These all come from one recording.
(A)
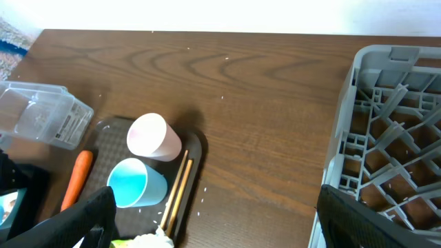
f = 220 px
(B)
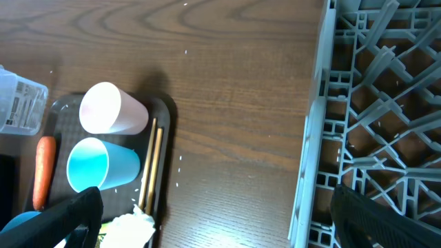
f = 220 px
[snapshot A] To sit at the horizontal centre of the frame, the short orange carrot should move right.
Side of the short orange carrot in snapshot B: left.
